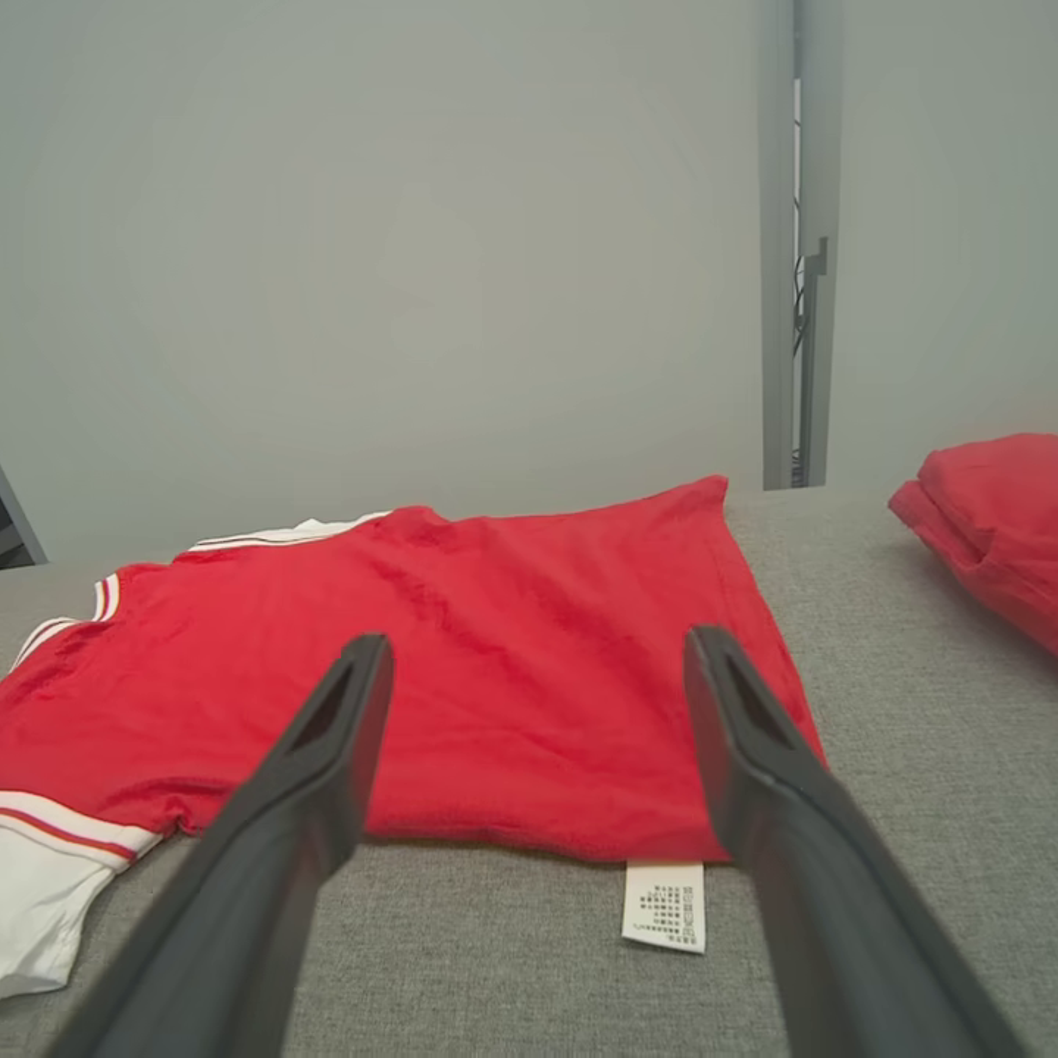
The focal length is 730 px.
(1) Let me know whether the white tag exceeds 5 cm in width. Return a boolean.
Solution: False
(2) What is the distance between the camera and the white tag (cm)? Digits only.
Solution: 22.7
